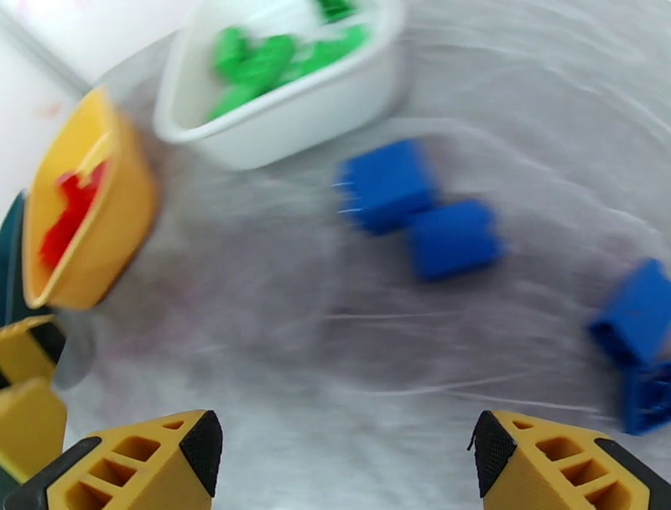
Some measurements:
Looking from the camera, where would a wedge on the blue lego near (x=453, y=240) stop it from drifting sideways into the blue brick near (x=630, y=328), left or right?
=> Right
Leaving out the nearer of the blue brick near (x=630, y=328) and the blue lego near (x=453, y=240) to the camera, is the blue lego near (x=453, y=240) the one left?
=> Yes
If the blue brick near (x=630, y=328) were pushed sideways toward the image's middle, would it go right or left?
=> Left
